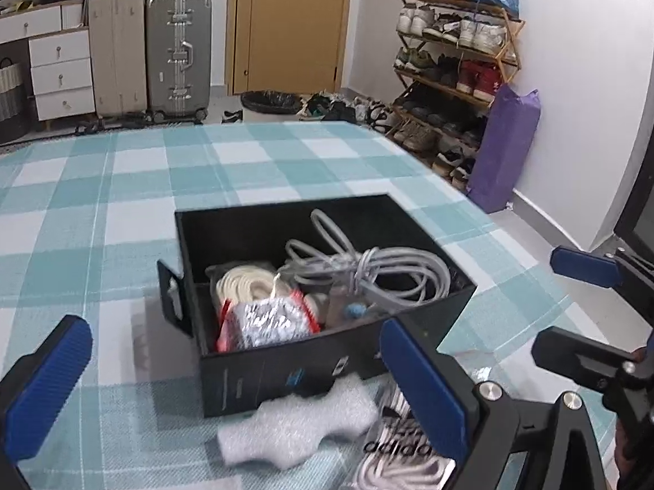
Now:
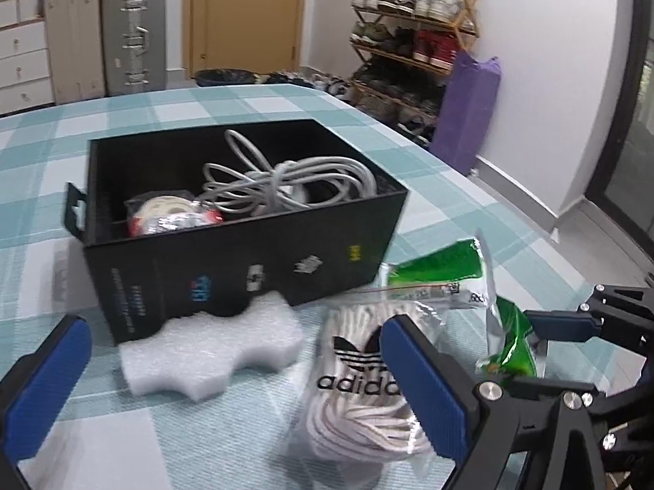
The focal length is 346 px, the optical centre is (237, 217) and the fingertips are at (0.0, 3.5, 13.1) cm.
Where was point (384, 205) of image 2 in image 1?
[454, 300]
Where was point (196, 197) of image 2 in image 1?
[277, 269]
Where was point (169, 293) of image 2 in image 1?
[265, 381]
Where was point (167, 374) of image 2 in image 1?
[262, 451]
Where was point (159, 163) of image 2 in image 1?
[242, 235]
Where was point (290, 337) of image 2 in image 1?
[367, 418]
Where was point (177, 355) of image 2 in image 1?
[271, 436]
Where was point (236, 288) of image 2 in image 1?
[323, 374]
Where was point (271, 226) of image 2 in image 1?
[360, 330]
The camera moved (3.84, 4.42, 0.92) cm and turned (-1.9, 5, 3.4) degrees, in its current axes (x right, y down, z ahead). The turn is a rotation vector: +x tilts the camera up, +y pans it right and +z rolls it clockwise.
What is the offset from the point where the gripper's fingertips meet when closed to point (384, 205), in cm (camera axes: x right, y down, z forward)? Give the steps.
In image 1: (454, 300)
Lens distortion: too large to triangulate
Depth: about 18.0 cm
Right of the camera: about 8.2 cm
Down from the camera: about -0.7 cm
From the fingertips = (right, down, depth) - fingertips = (8.2, -0.7, 18.0) - (0.0, 3.5, 13.1) = (8.2, -4.2, 4.9) cm
Between the fingers? no
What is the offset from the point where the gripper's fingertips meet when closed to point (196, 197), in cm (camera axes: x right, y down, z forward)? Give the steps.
In image 1: (277, 269)
Lens distortion: small
Corrected for the turn = (277, 269) rotated by (1.9, -5, -3.4) degrees = (249, 255)
Shift in y = 255 - 197 = 58 px
Pixels from centre = 255 - 217 = 38 px
Depth = (focal length * move down - pixels from centre * move ahead) / shift = (346 * 4.42 - 38 * 0.92) / 58 = (1529.32 - 34.96) / 58 = 1494.36 / 58 = 25.8 cm
Right of the camera = (x - centre x) * depth / focal length = (196 - 237) * 25.8 / 346 = -3.1 cm
Down from the camera = (y - centre y) * depth / focal length = (197 - 217) * 25.8 / 346 = -1.5 cm
From the fingertips = (right, down, depth) - fingertips = (-3.1, -1.5, 25.8) - (0.0, 3.5, 13.1) = (-3.1, -5.0, 12.7) cm
Between the fingers? no
